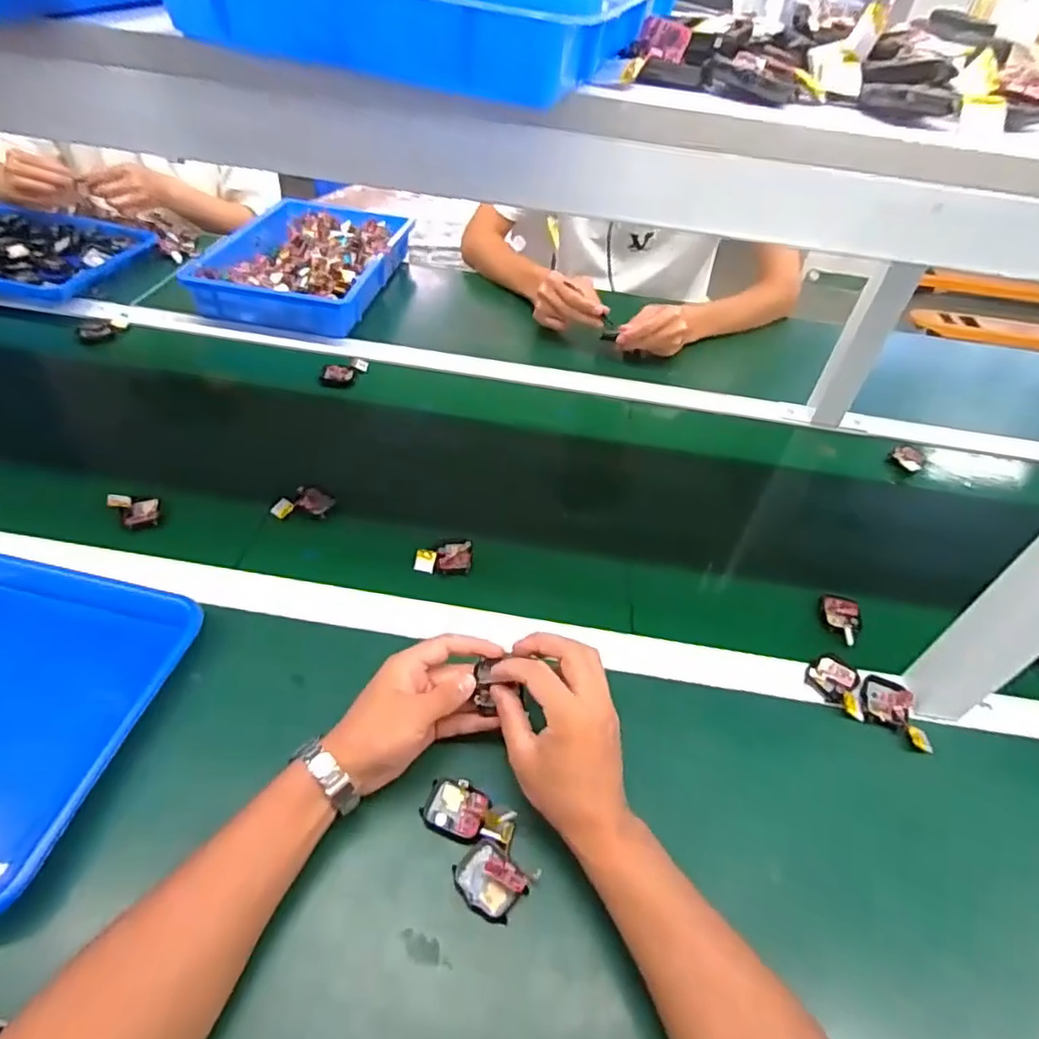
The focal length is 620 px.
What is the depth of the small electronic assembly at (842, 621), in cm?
62.3
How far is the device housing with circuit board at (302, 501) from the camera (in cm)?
67.0
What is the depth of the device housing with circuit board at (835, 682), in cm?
56.7
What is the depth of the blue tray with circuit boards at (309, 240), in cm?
97.1
